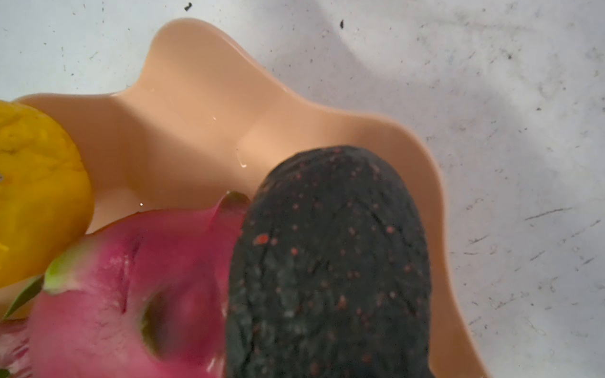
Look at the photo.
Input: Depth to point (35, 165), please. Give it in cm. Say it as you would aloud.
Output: Thirteen centimetres
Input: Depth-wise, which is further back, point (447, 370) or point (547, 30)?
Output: Point (547, 30)
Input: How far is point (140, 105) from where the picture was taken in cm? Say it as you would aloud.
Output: Sixteen centimetres
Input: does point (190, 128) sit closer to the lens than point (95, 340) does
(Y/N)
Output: N
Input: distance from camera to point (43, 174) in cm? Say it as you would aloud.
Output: Thirteen centimetres
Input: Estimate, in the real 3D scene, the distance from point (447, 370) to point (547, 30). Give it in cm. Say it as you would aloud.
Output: Fifteen centimetres
